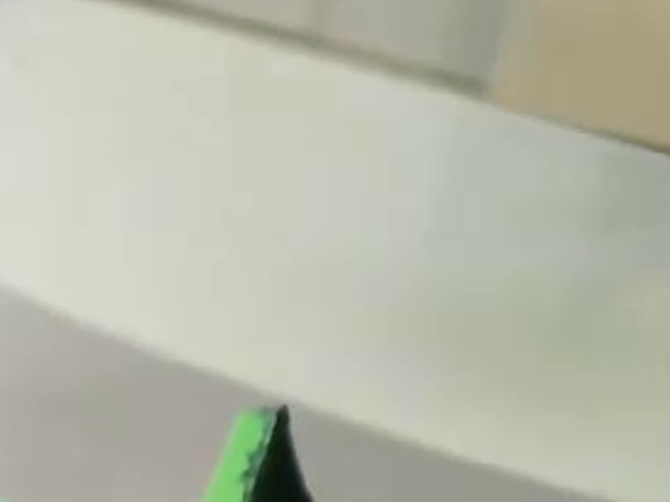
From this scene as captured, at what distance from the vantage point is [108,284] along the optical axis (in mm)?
357

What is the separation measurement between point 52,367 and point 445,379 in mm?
277

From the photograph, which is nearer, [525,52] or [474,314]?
[525,52]

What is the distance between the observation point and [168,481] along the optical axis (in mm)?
489

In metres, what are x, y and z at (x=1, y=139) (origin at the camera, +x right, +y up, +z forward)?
(-0.147, 0.046, 0.367)

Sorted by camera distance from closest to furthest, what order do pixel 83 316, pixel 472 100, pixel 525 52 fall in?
1. pixel 525 52
2. pixel 472 100
3. pixel 83 316

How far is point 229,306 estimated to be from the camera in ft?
1.11

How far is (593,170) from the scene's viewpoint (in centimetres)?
29.0

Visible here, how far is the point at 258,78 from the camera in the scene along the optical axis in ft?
1.05

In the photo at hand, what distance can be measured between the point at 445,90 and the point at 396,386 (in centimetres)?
10.9

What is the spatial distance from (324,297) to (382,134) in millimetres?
64

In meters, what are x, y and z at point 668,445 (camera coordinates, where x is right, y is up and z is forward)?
(0.119, -0.072, 0.300)

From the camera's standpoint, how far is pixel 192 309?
345 millimetres

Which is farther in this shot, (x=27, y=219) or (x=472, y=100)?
(x=27, y=219)

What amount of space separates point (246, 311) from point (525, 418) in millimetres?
112

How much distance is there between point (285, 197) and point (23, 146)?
0.12 m

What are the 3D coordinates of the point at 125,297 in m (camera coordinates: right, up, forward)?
(-0.086, -0.019, 0.355)

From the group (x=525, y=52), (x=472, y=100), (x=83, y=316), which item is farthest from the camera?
(x=83, y=316)

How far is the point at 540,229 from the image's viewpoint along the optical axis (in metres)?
0.30

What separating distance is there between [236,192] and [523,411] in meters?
0.13

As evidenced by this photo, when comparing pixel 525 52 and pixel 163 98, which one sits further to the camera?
pixel 163 98

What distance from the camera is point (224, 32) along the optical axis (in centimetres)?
32.4

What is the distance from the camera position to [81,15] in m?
0.34
